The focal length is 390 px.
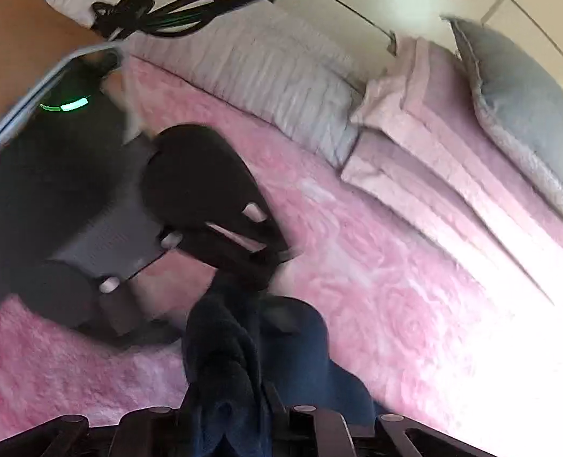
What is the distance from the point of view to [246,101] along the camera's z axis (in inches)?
23.57

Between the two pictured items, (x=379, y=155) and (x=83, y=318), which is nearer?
(x=83, y=318)

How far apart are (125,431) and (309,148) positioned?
592mm

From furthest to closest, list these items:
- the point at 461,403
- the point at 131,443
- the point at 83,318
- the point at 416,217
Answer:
the point at 416,217 > the point at 461,403 > the point at 83,318 > the point at 131,443

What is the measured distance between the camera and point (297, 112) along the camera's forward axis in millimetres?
610

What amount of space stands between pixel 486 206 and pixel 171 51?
55.7cm

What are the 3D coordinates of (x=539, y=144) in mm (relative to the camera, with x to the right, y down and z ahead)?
(443, -164, 572)

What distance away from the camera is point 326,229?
51.2cm

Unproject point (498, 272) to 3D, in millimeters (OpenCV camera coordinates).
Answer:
(421, 65, 685)

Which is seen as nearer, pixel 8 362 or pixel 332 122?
pixel 8 362

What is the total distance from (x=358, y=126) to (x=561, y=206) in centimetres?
42.7

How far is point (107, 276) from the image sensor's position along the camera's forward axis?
0.541ft

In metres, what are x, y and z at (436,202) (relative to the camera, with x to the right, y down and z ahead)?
(0.255, -0.049, 0.622)

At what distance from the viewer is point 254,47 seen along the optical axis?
59.0cm

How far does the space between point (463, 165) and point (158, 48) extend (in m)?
0.502

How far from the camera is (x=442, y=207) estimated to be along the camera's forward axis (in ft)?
2.053

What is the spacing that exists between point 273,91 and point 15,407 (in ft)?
1.802

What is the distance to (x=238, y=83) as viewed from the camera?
58.9 centimetres

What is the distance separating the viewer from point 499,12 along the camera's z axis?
153.5cm

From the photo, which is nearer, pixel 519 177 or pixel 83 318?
pixel 83 318

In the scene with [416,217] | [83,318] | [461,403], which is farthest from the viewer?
[416,217]

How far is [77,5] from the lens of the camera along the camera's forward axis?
50.3cm

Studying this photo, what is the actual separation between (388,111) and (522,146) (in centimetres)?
24.3
